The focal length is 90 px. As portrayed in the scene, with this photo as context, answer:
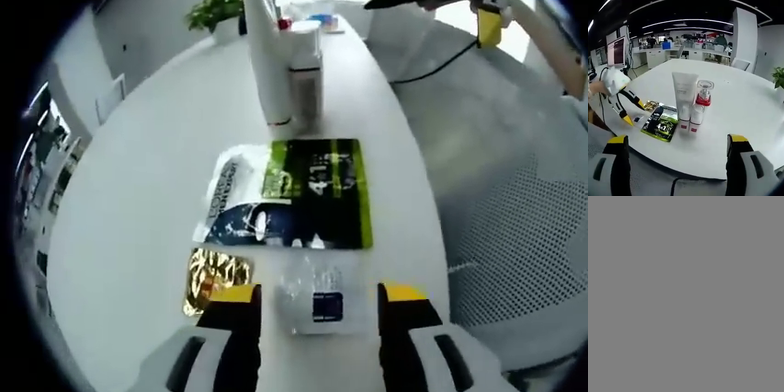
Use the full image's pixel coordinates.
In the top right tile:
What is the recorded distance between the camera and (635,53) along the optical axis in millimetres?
2667

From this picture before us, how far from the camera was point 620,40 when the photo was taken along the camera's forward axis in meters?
0.38

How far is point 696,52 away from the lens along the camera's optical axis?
7.055ft

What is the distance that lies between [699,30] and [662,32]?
7.468 feet

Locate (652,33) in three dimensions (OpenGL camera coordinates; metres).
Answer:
(-1.993, 3.984, -3.939)

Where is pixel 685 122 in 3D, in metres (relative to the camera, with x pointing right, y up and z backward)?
(0.000, -0.062, -0.214)

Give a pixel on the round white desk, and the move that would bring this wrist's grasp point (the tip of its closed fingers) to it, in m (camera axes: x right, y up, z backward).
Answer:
(744, 102), offset (0.326, 0.030, -0.272)

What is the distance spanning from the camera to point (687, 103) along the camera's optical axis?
209 mm

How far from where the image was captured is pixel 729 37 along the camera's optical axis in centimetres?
374.2

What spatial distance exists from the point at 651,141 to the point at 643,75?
0.60m

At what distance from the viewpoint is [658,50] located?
2471 millimetres

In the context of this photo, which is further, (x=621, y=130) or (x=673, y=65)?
(x=673, y=65)

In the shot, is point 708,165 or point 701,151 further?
point 701,151

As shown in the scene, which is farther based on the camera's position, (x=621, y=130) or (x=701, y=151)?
(x=621, y=130)

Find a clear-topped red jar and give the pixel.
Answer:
[704,95]

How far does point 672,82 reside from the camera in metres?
0.55

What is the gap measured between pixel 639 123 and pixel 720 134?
0.30m

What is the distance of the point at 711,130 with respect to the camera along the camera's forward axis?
27.5cm

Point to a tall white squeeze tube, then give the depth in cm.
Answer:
[684, 100], 21.6 cm

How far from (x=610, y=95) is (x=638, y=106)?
129 mm
